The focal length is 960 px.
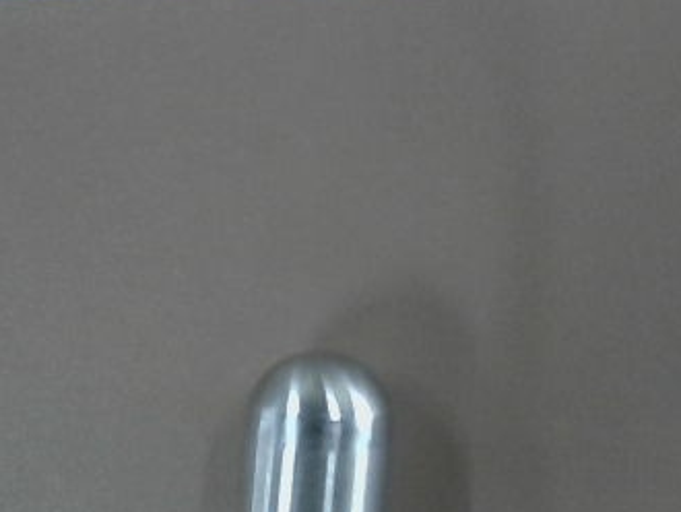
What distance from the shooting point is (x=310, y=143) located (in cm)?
16.6

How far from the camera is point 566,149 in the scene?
0.16 meters

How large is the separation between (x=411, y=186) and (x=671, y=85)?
0.141 ft

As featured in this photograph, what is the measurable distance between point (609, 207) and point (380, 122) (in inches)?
1.56

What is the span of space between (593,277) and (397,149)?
0.04 m

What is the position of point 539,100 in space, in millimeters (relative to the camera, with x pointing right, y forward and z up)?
(32, 161, 25)

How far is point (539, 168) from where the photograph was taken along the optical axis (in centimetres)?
16.1

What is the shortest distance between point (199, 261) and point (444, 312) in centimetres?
4.4

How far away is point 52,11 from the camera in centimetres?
17.0

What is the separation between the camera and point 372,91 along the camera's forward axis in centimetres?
16.4

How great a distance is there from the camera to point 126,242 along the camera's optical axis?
17.0cm

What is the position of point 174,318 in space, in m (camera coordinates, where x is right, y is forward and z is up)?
(-0.030, 0.170, -0.011)

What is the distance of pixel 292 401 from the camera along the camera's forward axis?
0.16 meters

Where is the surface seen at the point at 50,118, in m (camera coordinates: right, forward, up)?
(-0.052, 0.171, 0.025)

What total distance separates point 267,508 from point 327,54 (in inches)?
3.04

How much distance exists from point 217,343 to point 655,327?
2.89 inches

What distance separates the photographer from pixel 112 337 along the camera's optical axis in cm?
17.1

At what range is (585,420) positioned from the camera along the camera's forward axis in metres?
0.16
